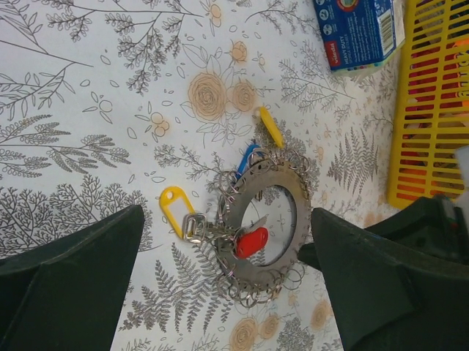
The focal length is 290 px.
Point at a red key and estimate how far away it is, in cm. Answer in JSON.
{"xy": [251, 243], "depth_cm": 27.8}
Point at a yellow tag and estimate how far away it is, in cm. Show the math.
Pixel: (173, 197)
Edges: (167, 217), (190, 203)
Size in the image = √((190 − 167)² + (217 − 203)²) = 27 px
Physical size ≈ 2.2 cm
Depth = focal length × physical size / size in the image = 290 × 2.2 / 27 = 23.6 cm
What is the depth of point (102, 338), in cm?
10.5
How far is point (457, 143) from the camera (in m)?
0.42
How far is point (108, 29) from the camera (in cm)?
18.4
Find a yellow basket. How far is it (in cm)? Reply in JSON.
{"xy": [432, 105], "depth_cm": 45.2}
